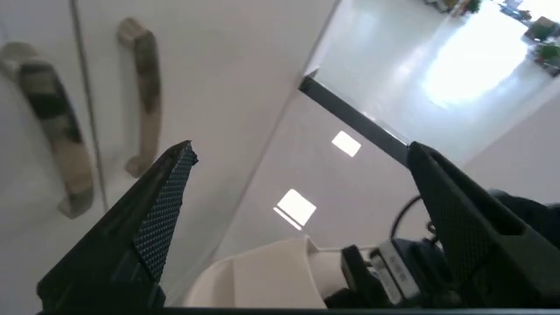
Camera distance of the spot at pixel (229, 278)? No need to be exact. 27 centimeters
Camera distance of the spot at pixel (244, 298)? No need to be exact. 25 centimeters
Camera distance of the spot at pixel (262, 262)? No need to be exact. 27 centimeters
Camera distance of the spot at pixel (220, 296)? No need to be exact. 26 centimeters
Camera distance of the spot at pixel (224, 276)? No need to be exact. 28 centimeters
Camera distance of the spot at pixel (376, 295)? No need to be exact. 24 centimeters
